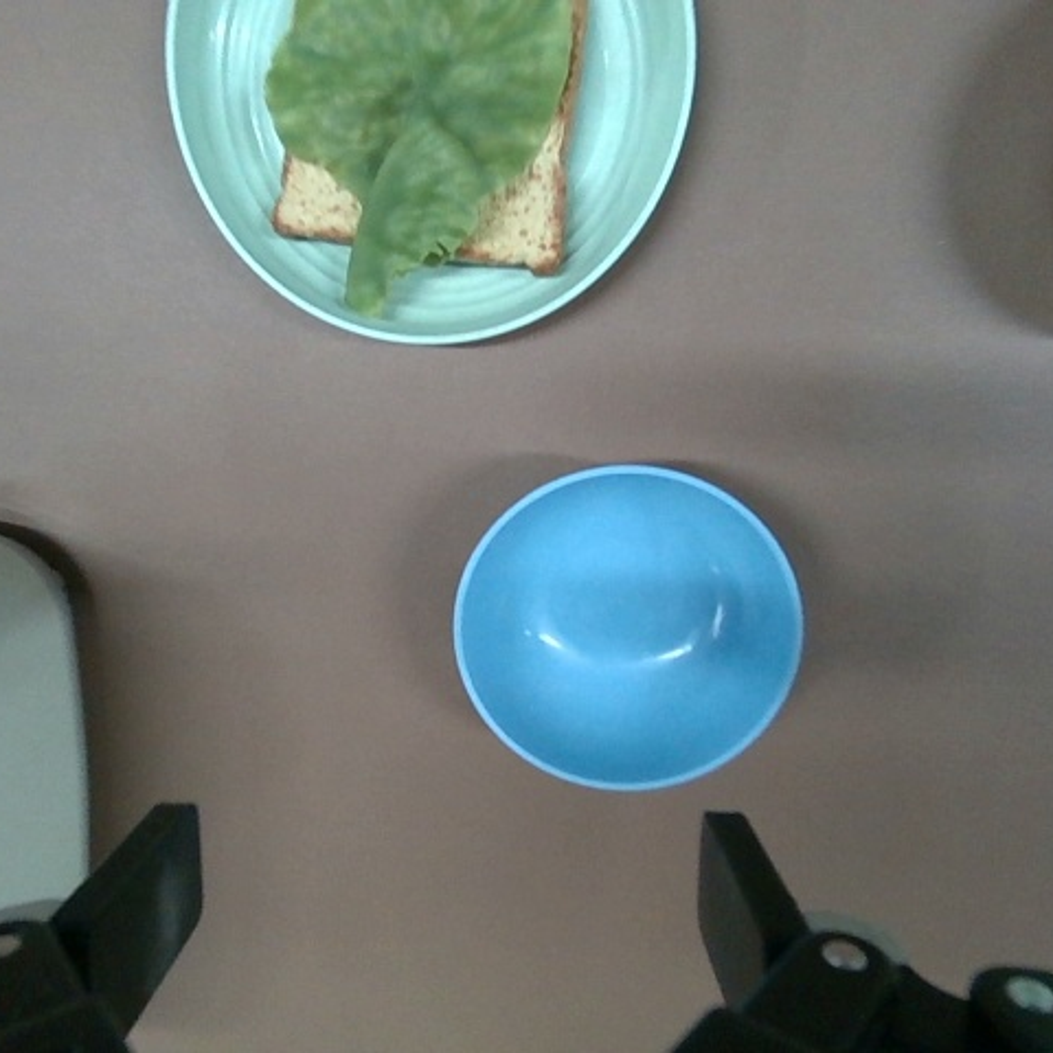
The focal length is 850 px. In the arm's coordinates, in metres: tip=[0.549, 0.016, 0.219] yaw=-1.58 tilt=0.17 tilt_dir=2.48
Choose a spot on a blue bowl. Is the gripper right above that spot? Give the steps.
Blue bowl: at (632, 624)
Spot straight below the gripper: (530, 574)
Offset right in the image ≈ 0.045 m
Offset up in the image ≈ -0.026 m
Image right, in the arm's axes = (cos(yaw), sin(yaw)) = (cos(-1.58), sin(-1.58)) = (-0.009, -1.000)
Image up, in the arm's axes = (-sin(yaw), cos(yaw)) = (1.000, -0.009)
Move = offset right × image right + offset up × image up = 0.045 × (-0.009, -1.000) + (-0.026) × (1.000, -0.009) = (-0.026, -0.045) m
Goal = tip + move = (0.549, 0.016) + (-0.026, -0.045) = (0.523, -0.029) m
Length of the move = √((-0.026)² + (-0.045)²) = 0.052 m
Lined up (within 0.02 m)? 0.052 ≥ 0.02, so no
